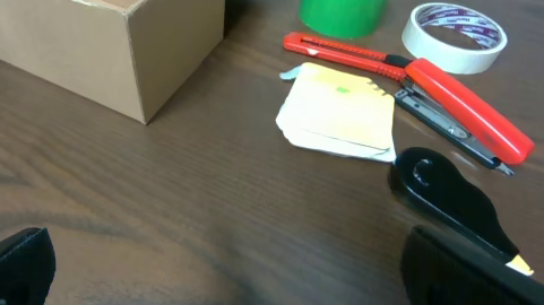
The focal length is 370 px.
Which side edge of the frame is the red cutter @ (x=438, y=99) closest to: left or right?
A. right
B. left
A
If this photo were mirrored horizontally, on which side of the gripper would the green tape roll @ (x=347, y=15) appear, right or left?
A. right
B. left
B
If the image is rotated 180 degrees, which side of the green tape roll @ (x=347, y=15) does the red cutter @ (x=438, y=99) end up on: left or right?
A. right
B. left
B
